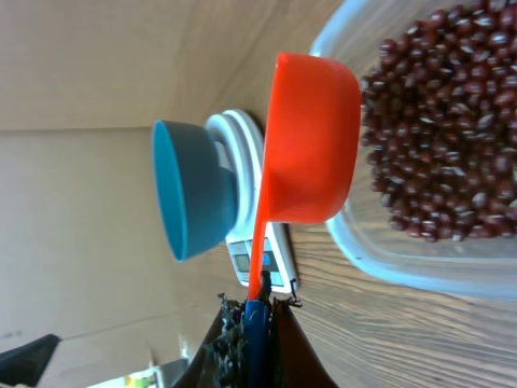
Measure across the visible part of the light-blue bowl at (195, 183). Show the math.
Real size ~ 13.9 cm
Edges: (188, 123), (203, 251)
Size in the image = sqrt((203 - 188)**2 + (251 - 123)**2) = 129 px
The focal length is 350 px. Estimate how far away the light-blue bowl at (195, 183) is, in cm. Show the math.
Distance = focal length * real size / size in the image = 350 * 13.9 / 129 = 37.7 cm
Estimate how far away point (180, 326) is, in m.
1.126
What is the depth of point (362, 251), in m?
0.157
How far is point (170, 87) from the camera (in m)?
0.798
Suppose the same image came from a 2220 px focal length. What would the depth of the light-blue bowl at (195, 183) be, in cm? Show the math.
Distance = focal length * real size / size in the image = 2220 * 13.9 / 129 = 239.2 cm
